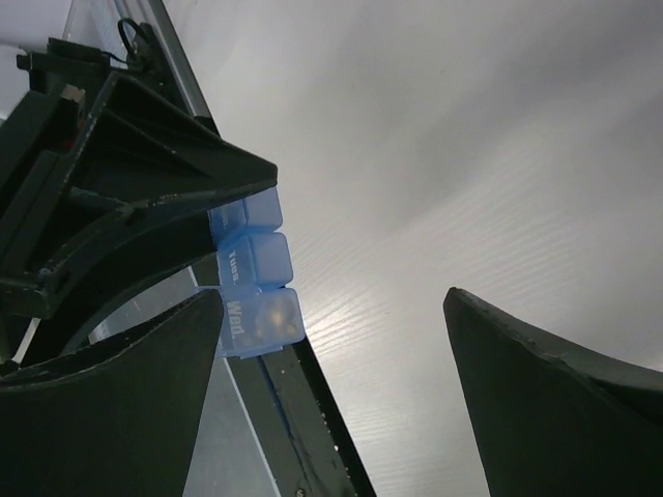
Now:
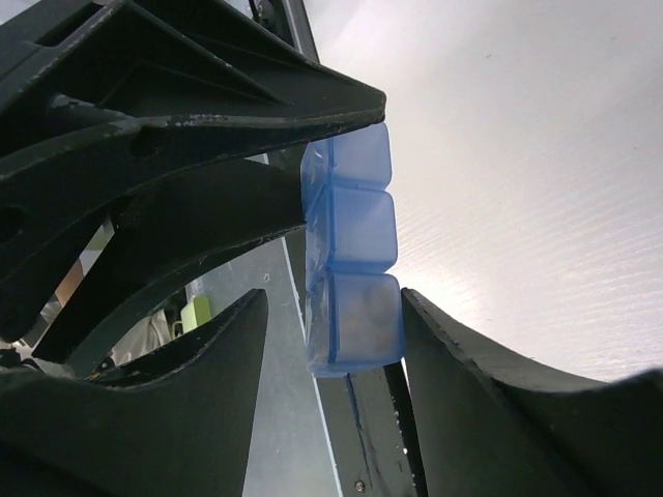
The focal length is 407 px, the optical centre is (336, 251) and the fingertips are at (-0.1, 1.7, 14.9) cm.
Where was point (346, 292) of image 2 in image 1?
[257, 302]
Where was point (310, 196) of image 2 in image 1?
[221, 233]
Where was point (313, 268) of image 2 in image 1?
[231, 286]
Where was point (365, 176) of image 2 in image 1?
[265, 223]
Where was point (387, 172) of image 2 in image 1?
[280, 218]
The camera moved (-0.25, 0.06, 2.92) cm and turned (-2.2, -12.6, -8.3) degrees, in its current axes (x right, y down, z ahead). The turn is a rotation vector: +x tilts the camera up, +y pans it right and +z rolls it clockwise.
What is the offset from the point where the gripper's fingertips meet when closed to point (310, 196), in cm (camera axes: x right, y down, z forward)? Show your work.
In image 1: (221, 233)
Lens distortion: too large to triangulate
Estimated depth: about 15.3 cm
Right of the camera = (x - centre x) * depth / focal length = (310 - 336) * 15.3 / 407 = -1.0 cm
Down from the camera = (y - centre y) * depth / focal length = (196 - 251) * 15.3 / 407 = -2.1 cm
From the fingertips = (right, down, depth) - fingertips = (-1.0, -2.1, 15.3) - (-0.1, 1.7, 14.9) = (-0.9, -3.8, 0.4) cm
Would the fingertips close on that exact spot? no
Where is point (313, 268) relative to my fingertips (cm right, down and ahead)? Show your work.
In image 1: (231, 286)
Lens distortion: small
With the camera's turn undone = (231, 286) rotated by (2.2, 12.6, 8.3) degrees = (320, 261)
Parallax in x = 320 - 313 = 7 px, too small to triangulate
Estimated depth: about 14.3 cm
Right of the camera = (x - centre x) * depth / focal length = (313 - 336) * 14.3 / 407 = -0.8 cm
Down from the camera = (y - centre y) * depth / focal length = (268 - 251) * 14.3 / 407 = 0.6 cm
From the fingertips = (right, down, depth) - fingertips = (-0.8, 0.6, 14.3) - (-0.1, 1.7, 14.9) = (-0.7, -1.1, -0.6) cm
Would the fingertips close on that exact spot? maybe
